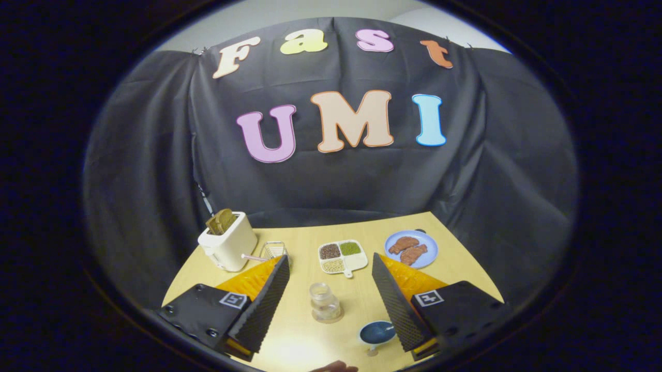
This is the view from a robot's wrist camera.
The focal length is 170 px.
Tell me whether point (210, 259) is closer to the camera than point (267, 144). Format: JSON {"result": true}
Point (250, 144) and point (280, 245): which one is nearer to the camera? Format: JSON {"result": "point (280, 245)"}
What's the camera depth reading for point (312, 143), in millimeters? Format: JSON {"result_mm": 703}
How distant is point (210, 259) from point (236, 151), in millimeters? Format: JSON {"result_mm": 574}
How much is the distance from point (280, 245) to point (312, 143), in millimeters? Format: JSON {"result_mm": 497}
